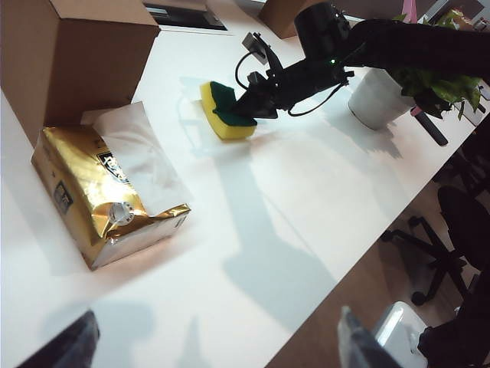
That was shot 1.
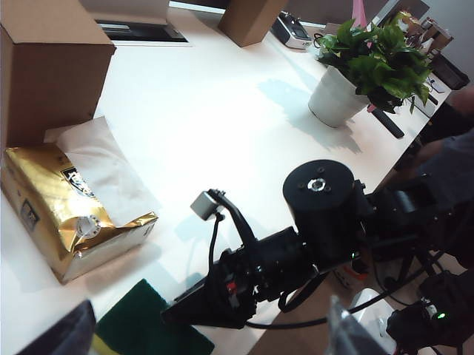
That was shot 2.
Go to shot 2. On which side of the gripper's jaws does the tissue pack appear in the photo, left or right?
left

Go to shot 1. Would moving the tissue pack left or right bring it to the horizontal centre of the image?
right

